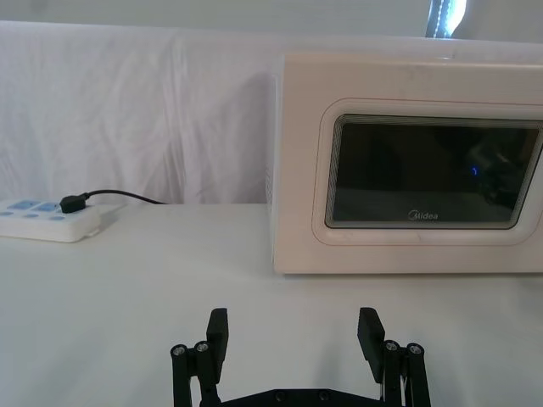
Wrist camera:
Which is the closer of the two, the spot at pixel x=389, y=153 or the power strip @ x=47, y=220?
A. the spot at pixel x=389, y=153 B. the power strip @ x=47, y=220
A.
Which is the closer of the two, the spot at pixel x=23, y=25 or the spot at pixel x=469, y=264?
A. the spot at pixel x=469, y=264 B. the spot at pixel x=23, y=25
A.
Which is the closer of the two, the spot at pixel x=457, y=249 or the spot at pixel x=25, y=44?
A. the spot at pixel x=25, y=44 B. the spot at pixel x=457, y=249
B.
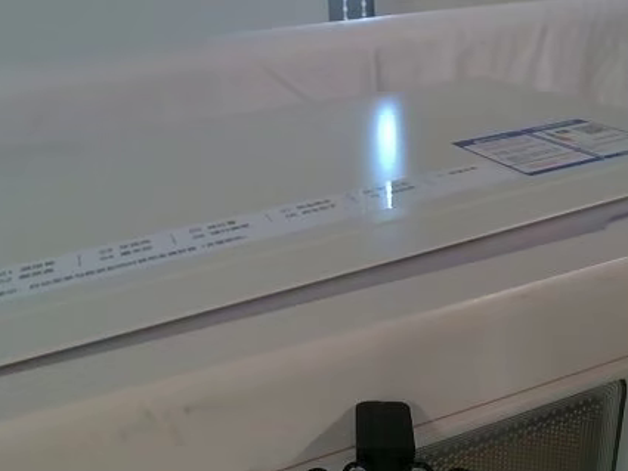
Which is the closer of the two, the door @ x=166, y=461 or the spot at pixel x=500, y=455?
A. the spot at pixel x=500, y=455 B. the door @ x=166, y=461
B.
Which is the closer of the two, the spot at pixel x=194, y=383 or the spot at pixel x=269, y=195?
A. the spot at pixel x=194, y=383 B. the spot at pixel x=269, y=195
A.
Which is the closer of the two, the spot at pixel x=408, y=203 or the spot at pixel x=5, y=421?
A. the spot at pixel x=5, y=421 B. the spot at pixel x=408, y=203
A.
